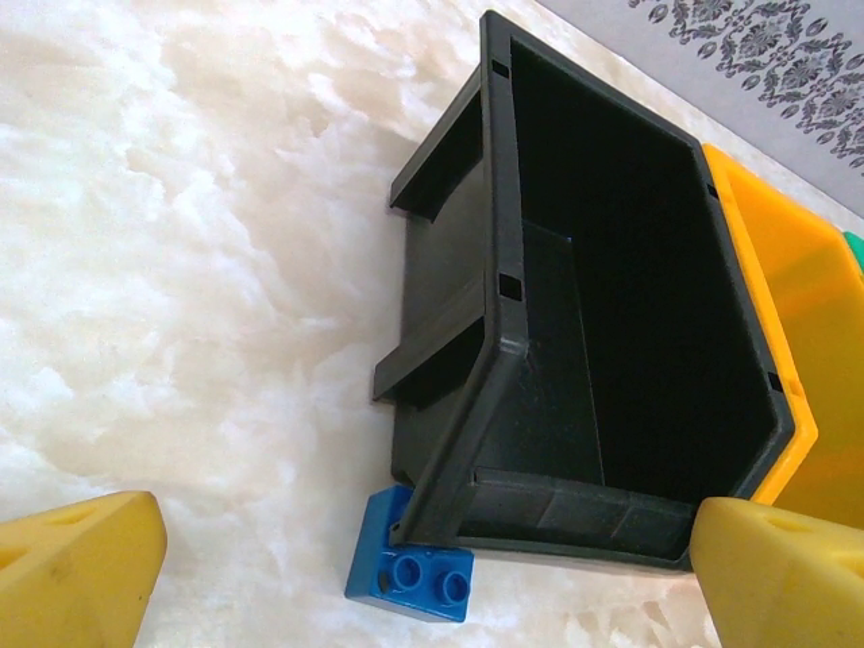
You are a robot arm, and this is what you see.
1. Would lifting the black plastic bin @ column 577, row 377 straight up in the picture leave it on the left side of the image?
no
2. Compared with the right side of the image, does the left side show more or less of the black plastic bin @ column 577, row 377?
less
